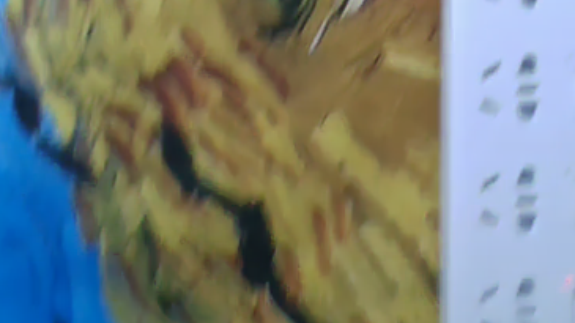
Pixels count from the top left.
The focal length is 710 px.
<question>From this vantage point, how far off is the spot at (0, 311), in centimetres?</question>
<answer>32.4 cm</answer>
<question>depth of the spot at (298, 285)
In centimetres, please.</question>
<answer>31.2 cm</answer>
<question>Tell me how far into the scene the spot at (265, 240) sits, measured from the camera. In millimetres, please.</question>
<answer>313 mm</answer>
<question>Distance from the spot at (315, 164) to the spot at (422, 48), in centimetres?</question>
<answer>6.9 cm</answer>
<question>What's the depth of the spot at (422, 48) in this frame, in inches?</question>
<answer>12.0 in</answer>
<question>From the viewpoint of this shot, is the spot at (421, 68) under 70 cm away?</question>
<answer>yep</answer>
